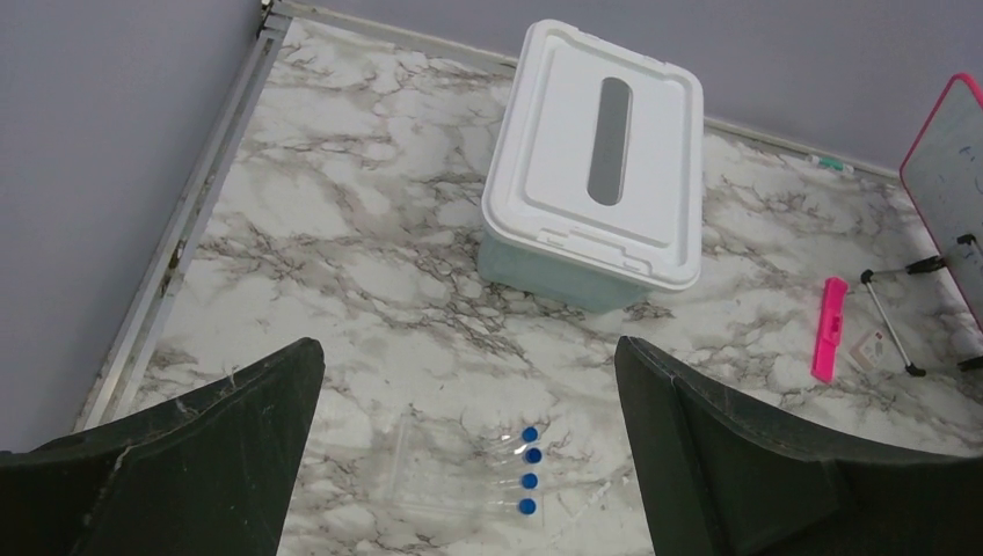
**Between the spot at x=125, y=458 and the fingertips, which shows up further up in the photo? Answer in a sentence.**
In the photo, the fingertips appear further up.

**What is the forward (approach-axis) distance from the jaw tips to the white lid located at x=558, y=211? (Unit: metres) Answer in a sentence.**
Depth-wise, along the approach, the white lid located at x=558, y=211 lies in front of the fingers by 0.26 m.

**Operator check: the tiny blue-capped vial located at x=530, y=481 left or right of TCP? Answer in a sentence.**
The side of the gripper that the tiny blue-capped vial located at x=530, y=481 is on is the right.

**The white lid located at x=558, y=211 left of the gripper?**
No.

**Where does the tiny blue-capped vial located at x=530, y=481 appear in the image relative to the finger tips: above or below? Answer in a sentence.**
In the image, the tiny blue-capped vial located at x=530, y=481 is below the finger tips.

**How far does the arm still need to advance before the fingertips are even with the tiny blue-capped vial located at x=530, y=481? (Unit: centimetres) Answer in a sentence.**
The approach-axis offset between the TCP and the tiny blue-capped vial located at x=530, y=481 is 6 cm.

